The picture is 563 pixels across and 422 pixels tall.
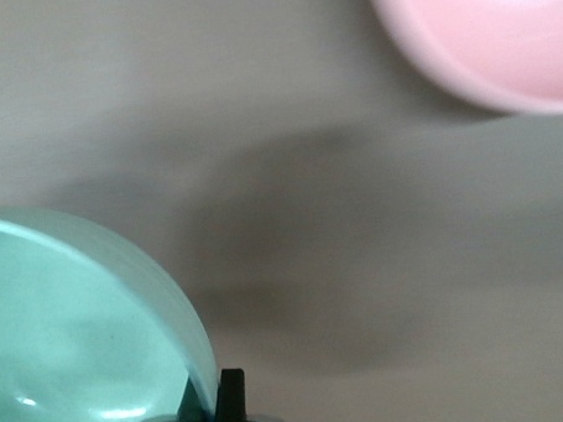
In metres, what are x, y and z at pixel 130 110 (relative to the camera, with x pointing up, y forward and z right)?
(0.054, 0.253, -0.081)

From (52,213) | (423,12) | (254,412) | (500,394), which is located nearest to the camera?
(52,213)

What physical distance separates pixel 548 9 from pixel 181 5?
0.164m

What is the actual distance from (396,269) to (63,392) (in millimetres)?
169

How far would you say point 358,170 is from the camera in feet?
0.804

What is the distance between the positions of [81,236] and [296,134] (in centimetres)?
13.8

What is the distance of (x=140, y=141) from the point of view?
257 millimetres

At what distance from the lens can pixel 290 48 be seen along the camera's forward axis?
233mm

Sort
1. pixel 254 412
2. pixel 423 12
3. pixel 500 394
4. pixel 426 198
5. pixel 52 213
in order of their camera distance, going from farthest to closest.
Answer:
pixel 254 412
pixel 500 394
pixel 426 198
pixel 423 12
pixel 52 213

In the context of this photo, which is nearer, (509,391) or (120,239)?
(120,239)

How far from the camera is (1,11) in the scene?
0.249 meters

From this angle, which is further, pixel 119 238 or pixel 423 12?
pixel 423 12

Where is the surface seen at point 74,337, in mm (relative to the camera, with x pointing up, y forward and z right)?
(-48, 177, -79)

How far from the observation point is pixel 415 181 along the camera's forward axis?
0.796ft

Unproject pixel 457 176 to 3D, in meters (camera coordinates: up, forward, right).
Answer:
(0.017, 0.239, 0.085)

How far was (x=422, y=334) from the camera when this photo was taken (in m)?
0.263

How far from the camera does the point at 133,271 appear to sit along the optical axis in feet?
0.434

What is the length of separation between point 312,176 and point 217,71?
7.2 centimetres

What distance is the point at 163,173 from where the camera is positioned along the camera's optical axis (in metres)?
0.260

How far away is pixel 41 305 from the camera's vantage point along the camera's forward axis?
171 millimetres

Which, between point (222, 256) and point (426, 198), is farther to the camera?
point (222, 256)

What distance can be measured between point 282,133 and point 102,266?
0.143 meters

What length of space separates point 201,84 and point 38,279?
12.7 cm
